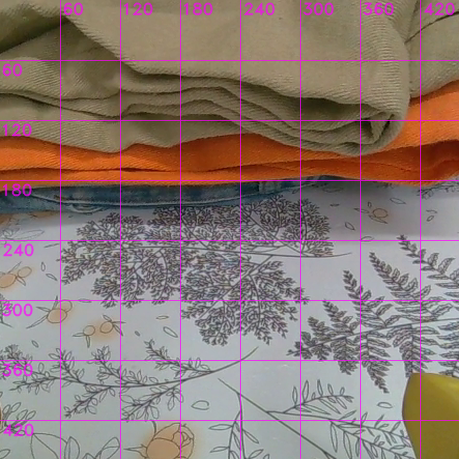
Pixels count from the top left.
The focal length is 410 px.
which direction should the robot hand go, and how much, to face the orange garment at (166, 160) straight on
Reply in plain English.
To center the orange garment at (166, 160) on the tool axis, the gripper moves 0.6 in left and 0.8 in up.

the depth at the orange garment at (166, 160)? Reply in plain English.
Relative to the camera, the orange garment at (166, 160) sits at a depth of 8.3 in.

